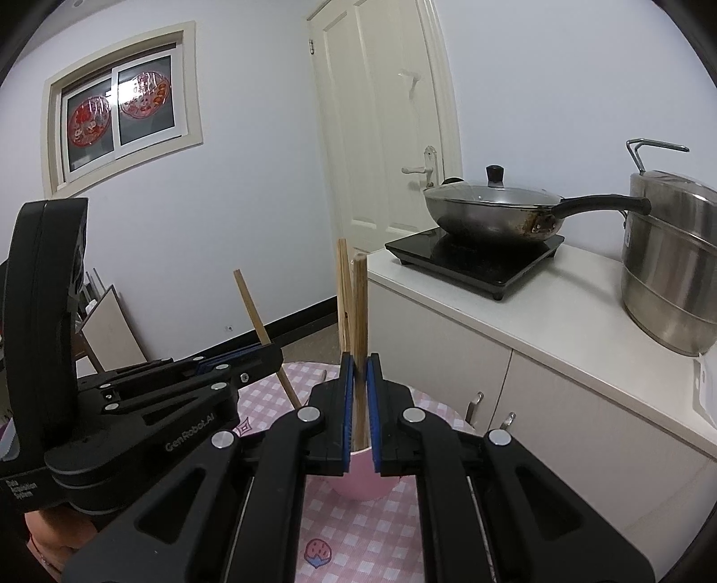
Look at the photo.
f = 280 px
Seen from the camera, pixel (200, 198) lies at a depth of 49.5 inches.
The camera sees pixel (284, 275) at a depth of 65.8 inches.
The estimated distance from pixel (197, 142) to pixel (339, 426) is 63.1 inches.
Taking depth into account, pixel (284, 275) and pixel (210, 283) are 18.1 inches apart.
